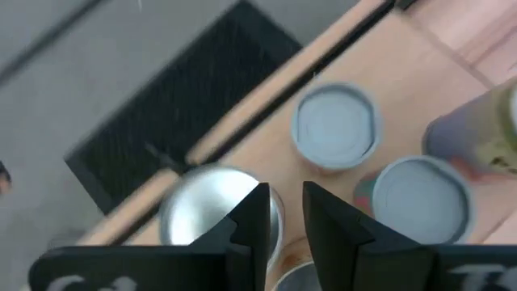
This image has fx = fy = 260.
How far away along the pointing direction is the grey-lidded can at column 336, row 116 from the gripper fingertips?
9.2 centimeters
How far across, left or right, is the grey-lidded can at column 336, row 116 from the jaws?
right: 4.5 centimeters
